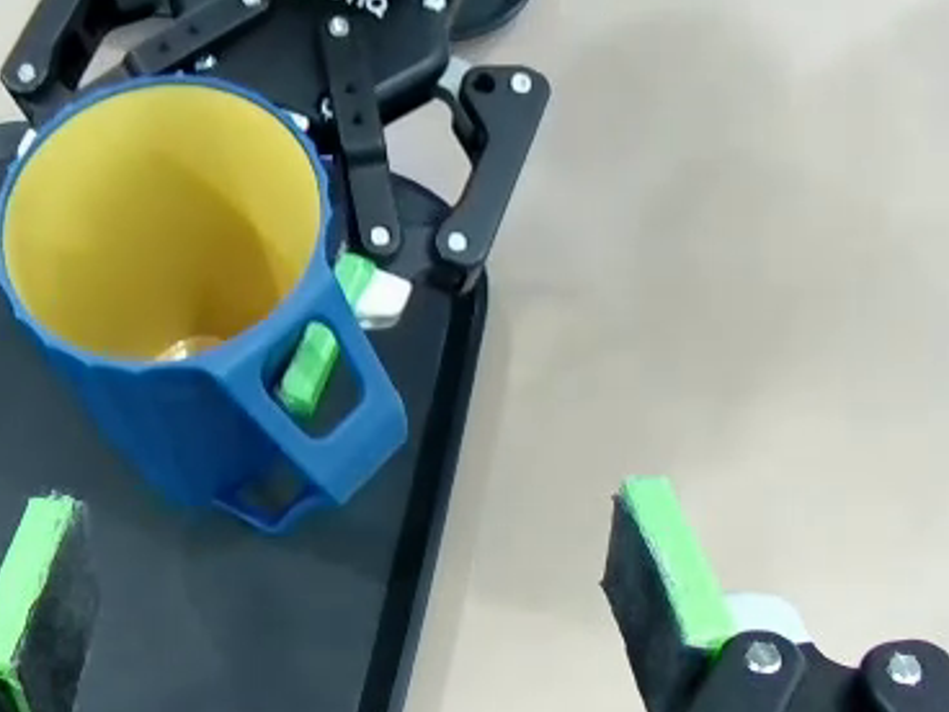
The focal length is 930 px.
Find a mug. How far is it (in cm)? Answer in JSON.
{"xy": [163, 212], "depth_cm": 25.5}
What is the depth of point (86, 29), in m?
0.263
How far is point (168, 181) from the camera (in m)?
0.248
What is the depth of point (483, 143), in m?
0.239
